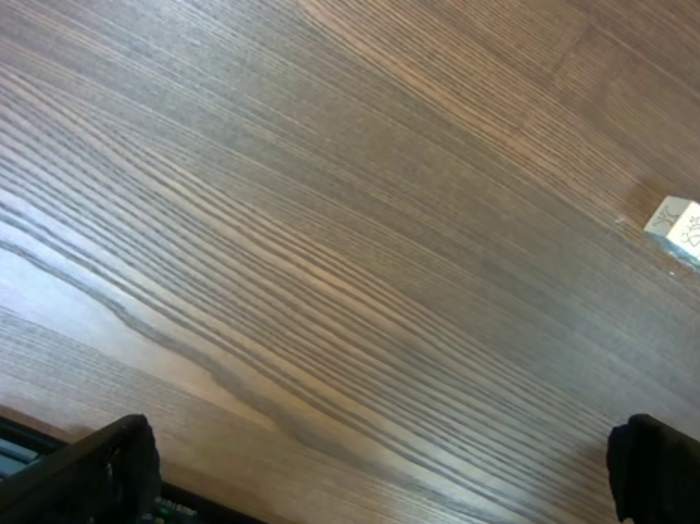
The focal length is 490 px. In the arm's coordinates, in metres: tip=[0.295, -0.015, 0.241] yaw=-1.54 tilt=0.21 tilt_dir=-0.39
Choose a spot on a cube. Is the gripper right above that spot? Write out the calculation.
Cube: at (697, 238)
Where the gripper would land: (358, 224)
Offset right in the picture ≈ 0.235 m
Offset up in the picture ≈ -0.005 m
Picture right, in the arm's axes = (cos(yaw), sin(yaw)) = (cos(-1.54), sin(-1.54)) = (0.031, -1.000)
Picture up, in the arm's axes = (-sin(yaw), cos(yaw)) = (1.000, 0.031)
Move = offset right · picture right + offset up · picture up = 0.235 · (0.031, -1.000) + (-0.005) · (1.000, 0.031) = (0.002, -0.235) m
Target = tip + move = (0.295, -0.015) + (0.002, -0.235) = (0.297, -0.250) m
Distance to move = √(0.002² + (-0.235)²) = 0.235 m
Lined up (within 0.02 m)? 0.235 ≥ 0.02, so no
